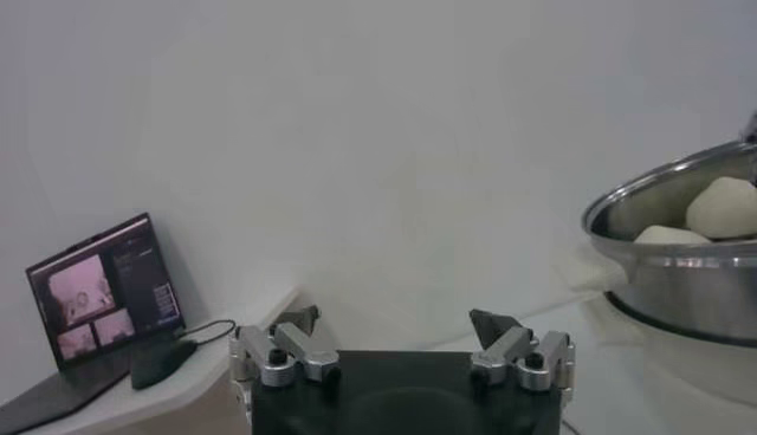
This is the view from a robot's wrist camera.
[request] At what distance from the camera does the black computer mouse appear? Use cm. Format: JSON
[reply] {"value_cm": 54.4}
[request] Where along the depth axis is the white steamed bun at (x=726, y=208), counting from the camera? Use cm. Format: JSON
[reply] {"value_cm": 38.8}
